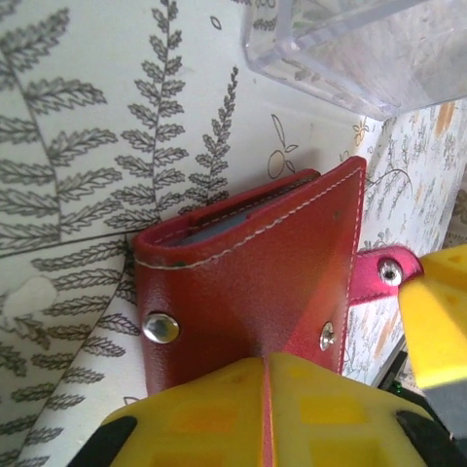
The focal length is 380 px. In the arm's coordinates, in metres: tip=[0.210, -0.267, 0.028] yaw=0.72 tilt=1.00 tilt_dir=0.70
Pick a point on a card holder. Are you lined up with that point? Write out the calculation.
Card holder: pixel (245, 276)
Going straight down, the gripper lands at: (213, 347)
Offset right in the image ≈ -0.004 m
Offset up in the image ≈ 0.030 m
Image right, in the arm's axes = (cos(yaw), sin(yaw)) = (cos(0.72), sin(0.72)) = (0.752, 0.659)
Image up, in the arm's axes = (-sin(yaw), cos(yaw)) = (-0.659, 0.752)
Move = offset right × image right + offset up × image up = -0.004 × (0.752, 0.659) + 0.030 × (-0.659, 0.752) = (-0.023, 0.020) m
Goal = tip + move = (0.210, -0.267) + (-0.023, 0.020) = (0.187, -0.247) m
Length of the move = √((-0.023)² + 0.020²) = 0.030 m
Lined up (within 0.02 m)? 0.030 ≥ 0.02, so no
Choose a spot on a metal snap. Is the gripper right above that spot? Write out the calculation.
Metal snap: pixel (161, 328)
Going straight down, the gripper lands at: (213, 347)
Offset right in the image ≈ -0.022 m
Offset up in the image ≈ 0.028 m
Image right, in the arm's axes = (cos(yaw), sin(yaw)) = (cos(0.72), sin(0.72)) = (0.752, 0.659)
Image up, in the arm's axes = (-sin(yaw), cos(yaw)) = (-0.659, 0.752)
Move = offset right × image right + offset up × image up = -0.022 × (0.752, 0.659) + 0.028 × (-0.659, 0.752) = (-0.035, 0.007) m
Goal = tip + move = (0.210, -0.267) + (-0.035, 0.007) = (0.175, -0.260) m
Length of the move = √((-0.035)² + 0.007²) = 0.036 m
Lined up (within 0.02 m)? 0.036 ≥ 0.02, so no
